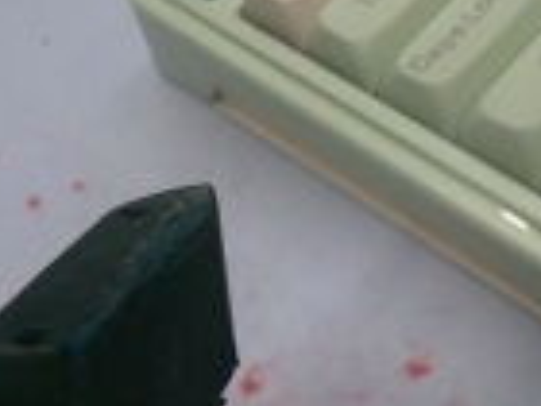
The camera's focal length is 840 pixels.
The camera is separated from the surface at (117, 32) by 0.240 m.
Looking through the camera, the surface at (110, 175) is about 0.209 m away.
Behind the surface at (63, 226), at a greater camera distance, sits the surface at (9, 83), by 0.042 m.
Of the surface at (496, 284) and the surface at (322, 272), the one sitting further away is the surface at (322, 272).
In camera coordinates, the surface at (341, 288) has a depth of 0.161 m.
The 3D distance between the surface at (341, 288) and the surface at (9, 83) comes to 0.127 m.
